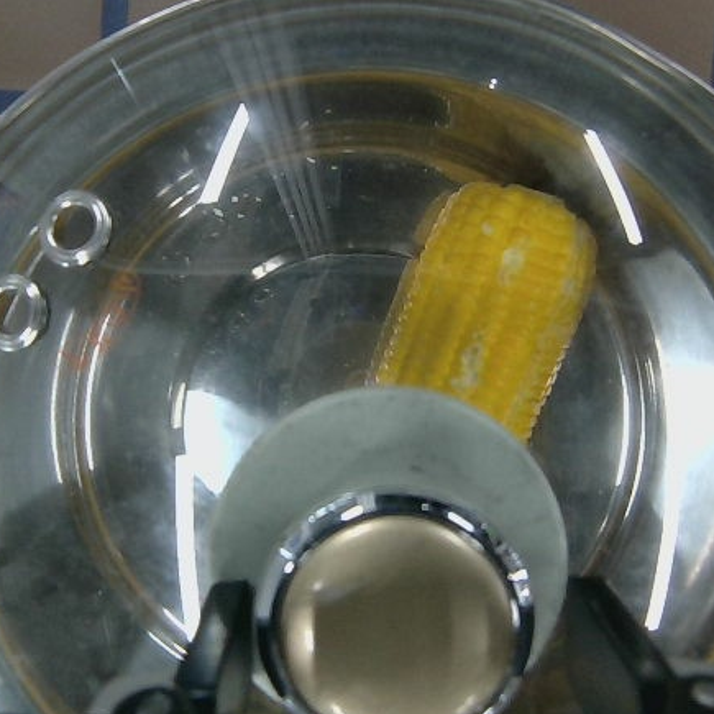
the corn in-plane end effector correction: 27 millimetres to the right; 59 millimetres up
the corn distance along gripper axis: 62 millimetres
